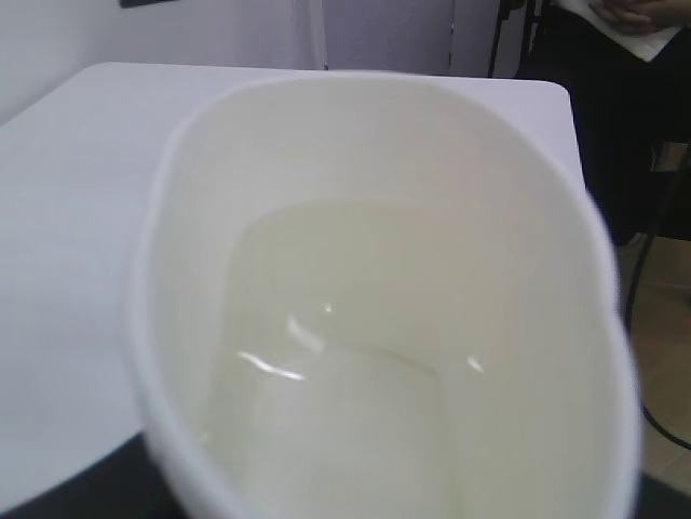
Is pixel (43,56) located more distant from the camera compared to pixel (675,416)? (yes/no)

No.

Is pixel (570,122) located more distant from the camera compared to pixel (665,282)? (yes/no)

No.

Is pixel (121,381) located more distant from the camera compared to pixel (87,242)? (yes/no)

No.

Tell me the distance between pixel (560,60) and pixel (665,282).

67.5 centimetres.

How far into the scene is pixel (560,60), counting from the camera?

120.4 centimetres.

